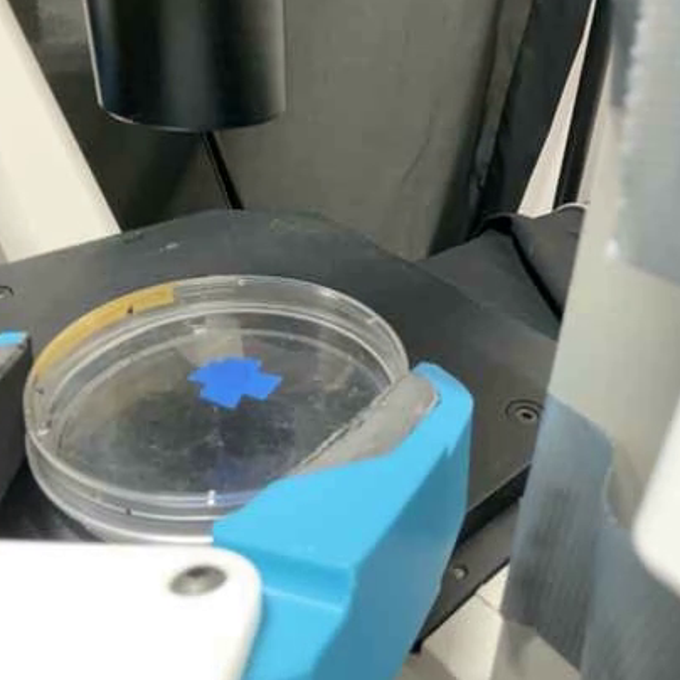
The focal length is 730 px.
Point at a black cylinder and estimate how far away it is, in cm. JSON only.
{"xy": [185, 21], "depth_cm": 16.1}
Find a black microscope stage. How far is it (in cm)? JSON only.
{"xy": [472, 330], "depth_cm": 25.4}
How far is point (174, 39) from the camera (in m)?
0.16
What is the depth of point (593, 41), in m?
1.00
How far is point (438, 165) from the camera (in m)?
1.10
